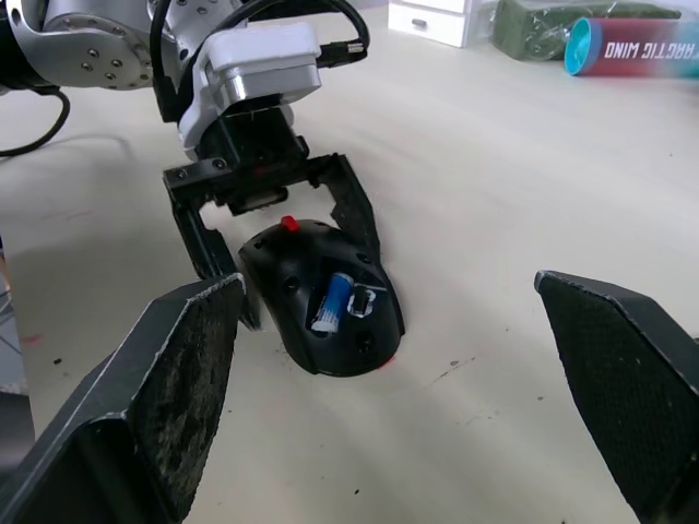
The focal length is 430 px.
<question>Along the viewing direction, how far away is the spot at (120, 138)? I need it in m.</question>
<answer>0.393 m</answer>
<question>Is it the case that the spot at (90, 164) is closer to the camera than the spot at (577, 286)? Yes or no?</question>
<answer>No</answer>
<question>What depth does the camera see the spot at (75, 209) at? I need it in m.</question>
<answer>0.302 m</answer>
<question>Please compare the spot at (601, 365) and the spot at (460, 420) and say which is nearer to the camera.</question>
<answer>The spot at (601, 365)</answer>
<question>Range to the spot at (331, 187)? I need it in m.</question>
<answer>0.252 m</answer>
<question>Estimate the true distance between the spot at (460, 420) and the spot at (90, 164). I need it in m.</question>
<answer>0.345 m</answer>
